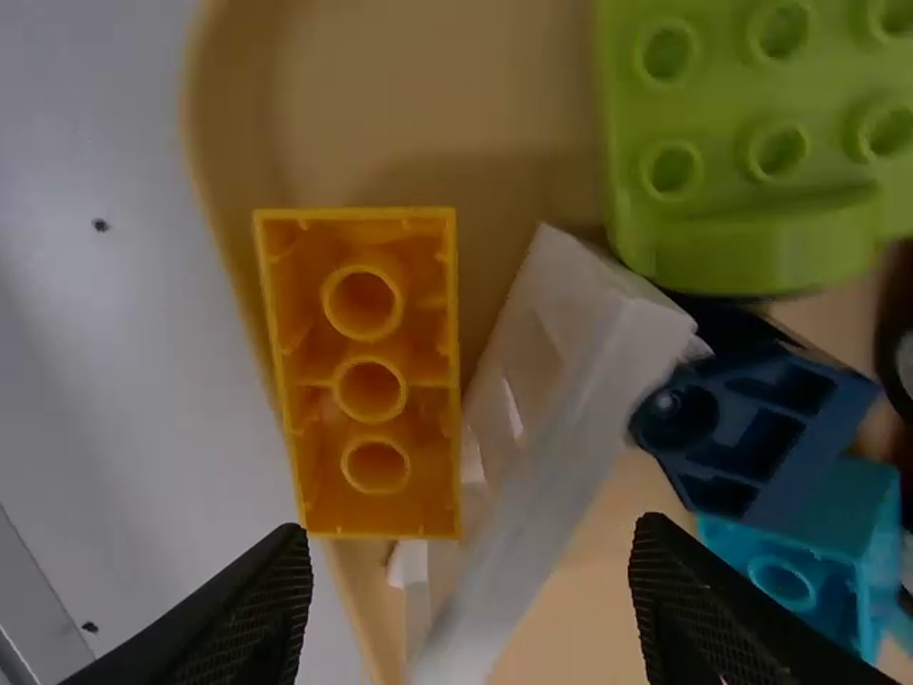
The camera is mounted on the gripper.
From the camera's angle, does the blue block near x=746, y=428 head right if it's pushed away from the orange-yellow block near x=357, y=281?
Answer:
yes
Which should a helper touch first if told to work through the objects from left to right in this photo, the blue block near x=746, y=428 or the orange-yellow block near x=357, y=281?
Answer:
the orange-yellow block
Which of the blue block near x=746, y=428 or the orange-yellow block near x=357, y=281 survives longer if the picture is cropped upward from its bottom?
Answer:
the orange-yellow block
